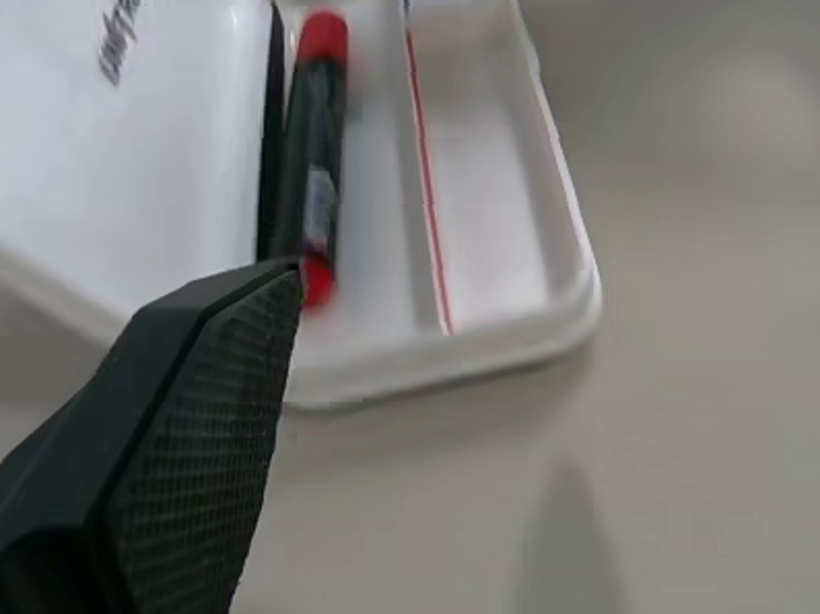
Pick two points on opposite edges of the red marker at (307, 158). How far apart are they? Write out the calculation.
Real size: about 1.6 cm
Edge pixels: (280, 157), (340, 160)
Size in the image = sqrt((340 - 280)^2 + (160 - 157)^2) = 60 px
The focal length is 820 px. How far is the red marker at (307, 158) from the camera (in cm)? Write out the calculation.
Depth = focal length * real size / size in the image = 820 * 1.6 / 60 = 21.9 cm
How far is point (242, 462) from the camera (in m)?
0.080
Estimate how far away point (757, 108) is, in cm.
24.6
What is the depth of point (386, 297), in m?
0.211
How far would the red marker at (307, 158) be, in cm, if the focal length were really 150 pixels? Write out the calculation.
Depth = focal length * real size / size in the image = 150 * 1.6 / 60 = 4.0 cm
